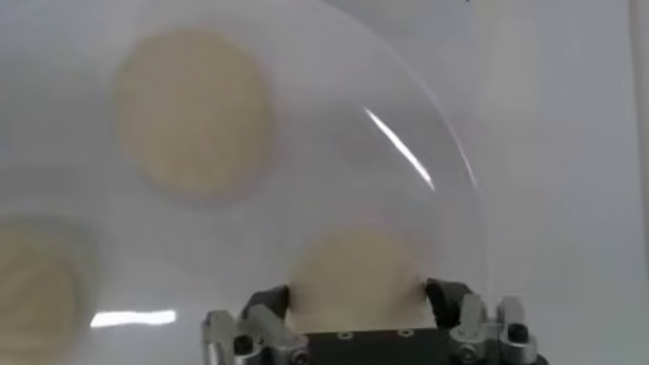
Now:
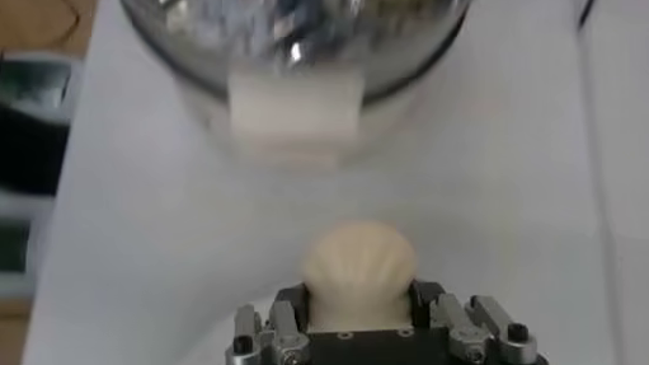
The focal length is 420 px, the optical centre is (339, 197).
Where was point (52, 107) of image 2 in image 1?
out of view
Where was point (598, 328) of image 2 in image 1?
[632, 94]
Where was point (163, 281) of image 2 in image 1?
out of view
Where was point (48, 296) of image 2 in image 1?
out of view
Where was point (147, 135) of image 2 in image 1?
out of view
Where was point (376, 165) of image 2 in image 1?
out of view
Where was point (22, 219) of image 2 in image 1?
out of view
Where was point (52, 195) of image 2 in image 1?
out of view
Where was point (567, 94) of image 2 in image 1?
out of view
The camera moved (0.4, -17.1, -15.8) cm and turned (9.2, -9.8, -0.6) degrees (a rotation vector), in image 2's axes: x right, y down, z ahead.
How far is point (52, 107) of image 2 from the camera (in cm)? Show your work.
Match in image 1: out of view, so can't triangulate
Depth by eye ~ 97.5 cm
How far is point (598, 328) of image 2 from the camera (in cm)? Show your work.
Match in image 1: (632, 94)
Lens distortion: small
With the camera's turn undone = (632, 94) rotated by (-9.2, 9.8, 0.6) degrees = (745, 157)
Shift in y = 157 - 328 = -171 px
Pixels from centre = 157 - 197 = -40 px
Depth = (focal length * move down - pixels from centre * move ahead) / shift = (420 * (-17.1) - (-40) * (-15.8)) / (-171) = (-7182 - 632) / (-171) = -7814 / (-171) = 45.7 cm
